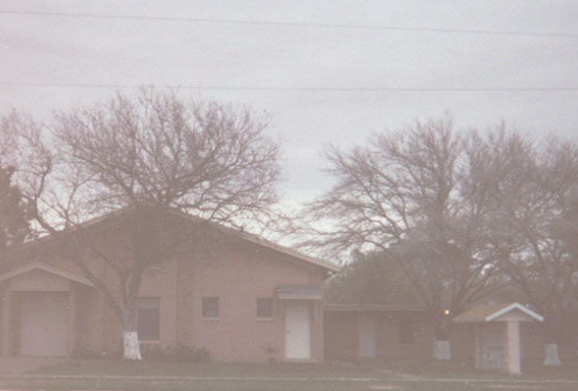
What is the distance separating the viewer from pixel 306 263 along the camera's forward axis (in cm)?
3170

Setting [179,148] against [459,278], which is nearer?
[179,148]

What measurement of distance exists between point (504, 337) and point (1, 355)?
19.0 m

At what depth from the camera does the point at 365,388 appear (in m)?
19.9

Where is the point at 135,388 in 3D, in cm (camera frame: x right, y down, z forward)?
(-385, 483, 1890)

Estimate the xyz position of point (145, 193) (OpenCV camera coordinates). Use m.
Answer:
(-5.00, -0.07, 26.35)

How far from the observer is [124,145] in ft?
85.2

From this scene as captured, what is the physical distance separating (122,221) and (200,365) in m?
6.13

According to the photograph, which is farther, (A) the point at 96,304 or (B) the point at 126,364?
(A) the point at 96,304

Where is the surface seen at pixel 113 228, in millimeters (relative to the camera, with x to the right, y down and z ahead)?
(-6901, 1288, 29756)

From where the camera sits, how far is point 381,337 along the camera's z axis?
1657 inches

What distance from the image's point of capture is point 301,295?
99.5 ft

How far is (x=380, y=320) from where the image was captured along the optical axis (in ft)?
139

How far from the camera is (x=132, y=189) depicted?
26222 millimetres

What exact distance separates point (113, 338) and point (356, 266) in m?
13.7

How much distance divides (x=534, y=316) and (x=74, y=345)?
17.4m

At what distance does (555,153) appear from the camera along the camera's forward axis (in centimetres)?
3235

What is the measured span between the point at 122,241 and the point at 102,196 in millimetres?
4132

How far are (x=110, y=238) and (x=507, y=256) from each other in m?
16.5

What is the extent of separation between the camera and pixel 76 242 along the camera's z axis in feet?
91.3

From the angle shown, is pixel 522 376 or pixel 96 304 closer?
pixel 522 376
